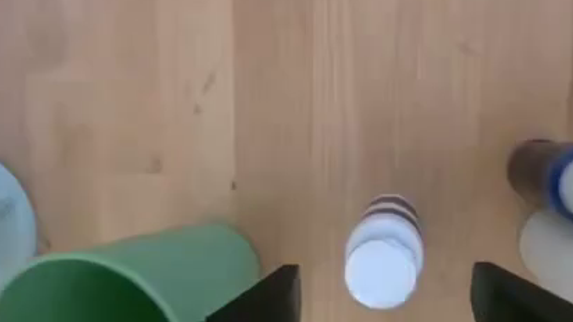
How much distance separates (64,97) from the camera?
0.298 m

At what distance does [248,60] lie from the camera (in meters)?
0.268

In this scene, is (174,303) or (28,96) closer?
(174,303)

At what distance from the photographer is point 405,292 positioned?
156 millimetres

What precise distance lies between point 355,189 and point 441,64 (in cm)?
8.4

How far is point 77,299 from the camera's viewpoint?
20.3 cm

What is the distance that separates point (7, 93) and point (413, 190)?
0.850 ft

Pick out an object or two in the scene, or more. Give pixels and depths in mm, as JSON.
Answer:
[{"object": "small striped white-capped bottle", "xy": [383, 251], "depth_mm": 159}, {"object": "green cup", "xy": [116, 310], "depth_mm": 222}]

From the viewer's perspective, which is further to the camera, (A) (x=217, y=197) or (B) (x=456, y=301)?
(A) (x=217, y=197)

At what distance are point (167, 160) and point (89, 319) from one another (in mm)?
106

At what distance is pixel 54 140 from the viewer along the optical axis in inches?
11.90

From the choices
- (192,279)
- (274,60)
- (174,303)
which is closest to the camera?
(174,303)

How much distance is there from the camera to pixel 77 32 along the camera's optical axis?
0.961 ft

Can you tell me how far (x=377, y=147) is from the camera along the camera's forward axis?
253 mm

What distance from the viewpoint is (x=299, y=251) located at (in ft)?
0.880

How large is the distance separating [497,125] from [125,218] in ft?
0.754

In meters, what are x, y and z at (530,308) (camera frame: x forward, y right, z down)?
(0.073, 0.043, 0.026)

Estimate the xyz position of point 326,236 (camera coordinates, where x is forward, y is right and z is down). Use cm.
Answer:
(26.4, 2.4, 4.5)
